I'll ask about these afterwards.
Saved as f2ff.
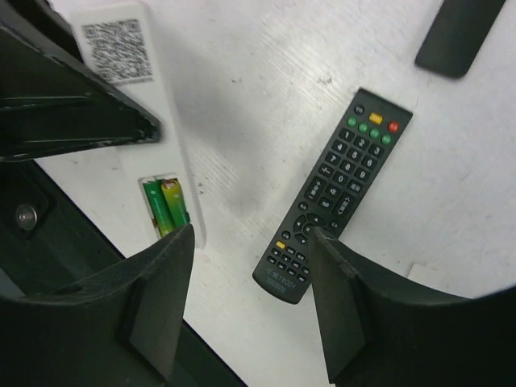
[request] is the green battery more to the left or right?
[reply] Left
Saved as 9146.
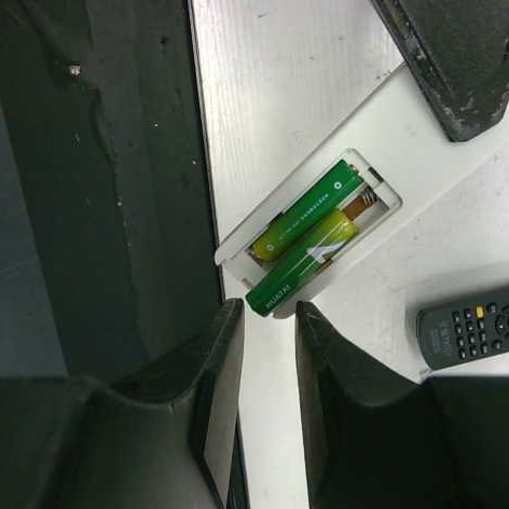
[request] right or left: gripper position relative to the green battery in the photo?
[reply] Left
